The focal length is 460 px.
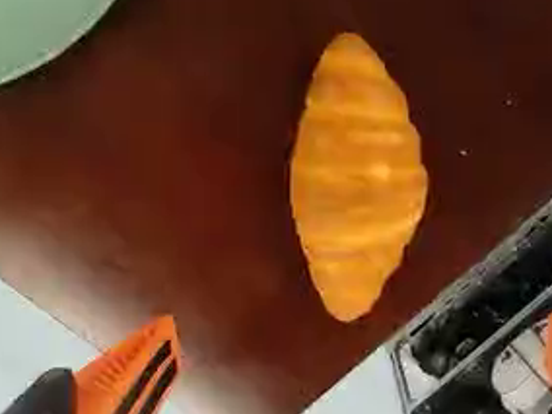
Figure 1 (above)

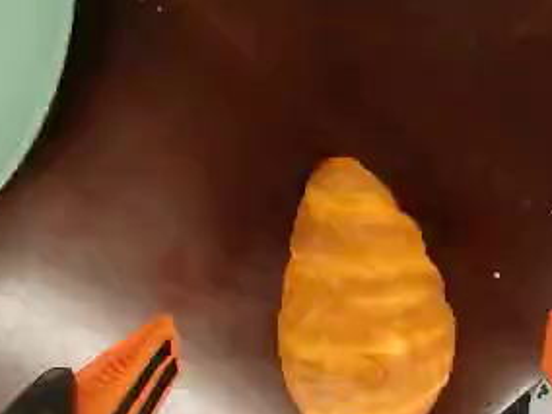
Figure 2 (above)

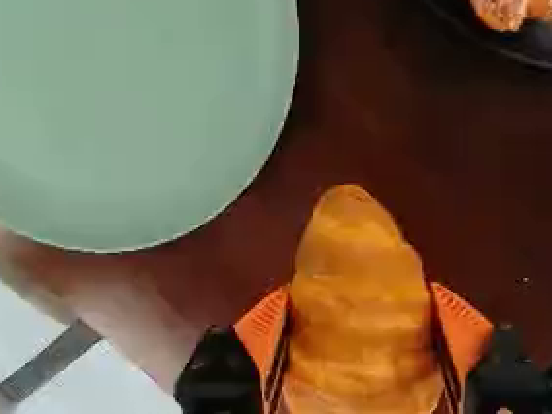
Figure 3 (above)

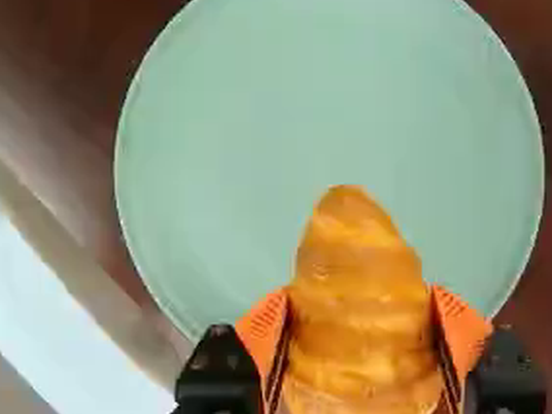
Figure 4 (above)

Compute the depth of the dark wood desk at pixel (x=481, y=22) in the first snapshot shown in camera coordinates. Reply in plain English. It's 0.228 m away.
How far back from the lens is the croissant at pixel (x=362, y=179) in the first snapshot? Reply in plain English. 0.211 m from the camera.
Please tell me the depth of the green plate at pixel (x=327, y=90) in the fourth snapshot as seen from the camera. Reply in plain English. The green plate at pixel (x=327, y=90) in the fourth snapshot sits about 0.280 m away.
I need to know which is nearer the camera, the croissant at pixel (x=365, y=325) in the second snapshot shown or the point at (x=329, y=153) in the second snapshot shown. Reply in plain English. Should be the croissant at pixel (x=365, y=325) in the second snapshot shown.
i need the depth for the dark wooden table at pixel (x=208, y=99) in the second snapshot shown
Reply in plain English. Close to 0.183 m.
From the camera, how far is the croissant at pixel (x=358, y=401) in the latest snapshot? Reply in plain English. I'd say 0.162 m.
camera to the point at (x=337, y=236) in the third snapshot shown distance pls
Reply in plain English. I'd estimate 0.169 m.
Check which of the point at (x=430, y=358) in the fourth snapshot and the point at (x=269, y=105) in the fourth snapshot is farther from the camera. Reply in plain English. That's the point at (x=269, y=105) in the fourth snapshot.
